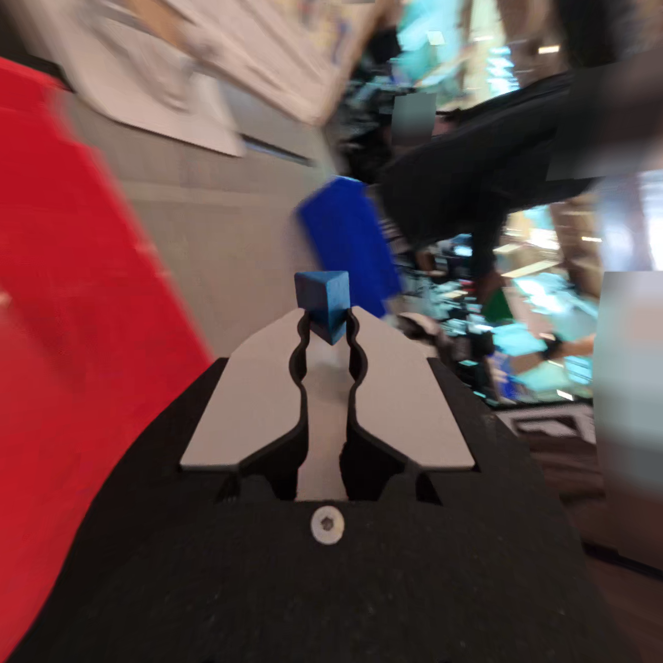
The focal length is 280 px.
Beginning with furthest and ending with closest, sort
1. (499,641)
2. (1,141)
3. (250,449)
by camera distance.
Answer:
(1,141)
(250,449)
(499,641)

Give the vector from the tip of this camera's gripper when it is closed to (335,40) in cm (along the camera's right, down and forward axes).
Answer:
(0.6, -36.0, 21.1)

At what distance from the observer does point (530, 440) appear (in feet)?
1.707

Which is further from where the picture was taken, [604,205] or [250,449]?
[604,205]

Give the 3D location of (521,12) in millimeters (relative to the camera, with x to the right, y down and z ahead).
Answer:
(2894, -4851, 4227)

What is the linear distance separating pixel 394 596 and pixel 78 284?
24.9cm

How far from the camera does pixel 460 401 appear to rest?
0.257 feet

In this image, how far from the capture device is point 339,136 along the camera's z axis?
11.528ft

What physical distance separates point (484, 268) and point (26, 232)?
112.3cm

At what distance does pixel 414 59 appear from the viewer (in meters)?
4.327

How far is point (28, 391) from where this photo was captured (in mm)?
178

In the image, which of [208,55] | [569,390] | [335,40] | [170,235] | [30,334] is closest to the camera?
[30,334]

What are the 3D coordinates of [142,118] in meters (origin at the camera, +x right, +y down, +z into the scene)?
(-0.211, -0.237, 0.310)

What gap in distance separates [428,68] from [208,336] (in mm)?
5994

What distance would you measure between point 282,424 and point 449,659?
4.9 centimetres

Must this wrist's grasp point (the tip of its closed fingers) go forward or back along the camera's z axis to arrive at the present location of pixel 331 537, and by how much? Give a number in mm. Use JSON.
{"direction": "back", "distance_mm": 91}

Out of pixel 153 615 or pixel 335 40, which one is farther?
pixel 335 40

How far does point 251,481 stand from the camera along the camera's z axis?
0.192ft

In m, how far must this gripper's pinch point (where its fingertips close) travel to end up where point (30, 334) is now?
0.205

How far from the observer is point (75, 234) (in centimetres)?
17.6

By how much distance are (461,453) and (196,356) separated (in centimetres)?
16.4

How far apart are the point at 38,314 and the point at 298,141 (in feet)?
2.202

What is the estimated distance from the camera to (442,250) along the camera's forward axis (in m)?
2.828

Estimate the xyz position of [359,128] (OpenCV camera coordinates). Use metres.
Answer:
(0.404, -2.919, 3.995)

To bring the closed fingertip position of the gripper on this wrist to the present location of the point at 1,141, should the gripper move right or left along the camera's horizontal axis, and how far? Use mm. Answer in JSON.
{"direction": "left", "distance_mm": 186}

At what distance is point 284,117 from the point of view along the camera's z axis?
0.643m

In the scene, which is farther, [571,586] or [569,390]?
[569,390]
